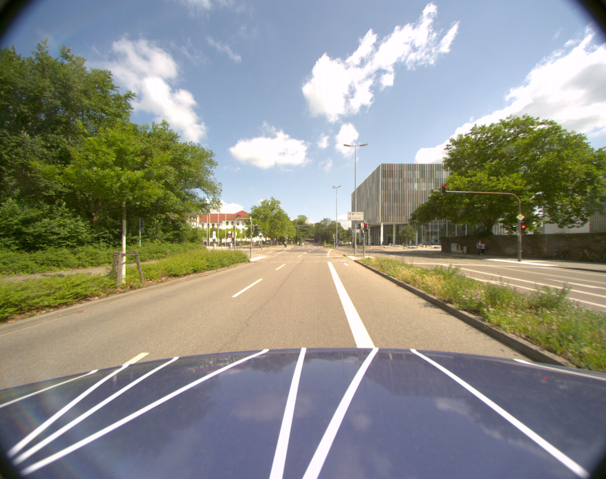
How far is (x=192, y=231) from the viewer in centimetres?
2326

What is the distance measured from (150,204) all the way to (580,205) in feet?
119

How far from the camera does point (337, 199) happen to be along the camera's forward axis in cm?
4978

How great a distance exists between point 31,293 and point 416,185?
8249cm

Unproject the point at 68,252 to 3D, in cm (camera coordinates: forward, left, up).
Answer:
(1122, 1240, -55)

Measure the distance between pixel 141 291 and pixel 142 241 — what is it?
1164 cm

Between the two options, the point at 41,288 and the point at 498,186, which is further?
the point at 498,186

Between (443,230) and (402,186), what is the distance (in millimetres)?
19050

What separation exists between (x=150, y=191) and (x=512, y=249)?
102 ft

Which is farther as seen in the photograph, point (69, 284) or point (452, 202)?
point (452, 202)

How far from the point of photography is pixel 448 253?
29942 mm

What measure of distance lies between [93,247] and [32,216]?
4.52 metres

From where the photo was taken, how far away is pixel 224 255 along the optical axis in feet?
43.3

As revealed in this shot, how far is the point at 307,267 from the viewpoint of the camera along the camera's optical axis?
13749 mm

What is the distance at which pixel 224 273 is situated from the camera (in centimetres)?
1167

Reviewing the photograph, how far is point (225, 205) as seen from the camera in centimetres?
3399

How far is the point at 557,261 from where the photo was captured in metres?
17.5

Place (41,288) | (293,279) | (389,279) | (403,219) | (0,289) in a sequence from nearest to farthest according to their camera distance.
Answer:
(0,289), (41,288), (389,279), (293,279), (403,219)

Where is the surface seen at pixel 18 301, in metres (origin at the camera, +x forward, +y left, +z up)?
(4.08, 5.49, -1.15)

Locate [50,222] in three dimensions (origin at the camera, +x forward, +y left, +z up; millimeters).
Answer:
(11019, 13141, 1009)

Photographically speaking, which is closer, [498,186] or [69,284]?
[69,284]

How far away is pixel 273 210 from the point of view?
174ft

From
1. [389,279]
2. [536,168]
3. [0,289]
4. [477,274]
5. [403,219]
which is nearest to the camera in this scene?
[0,289]
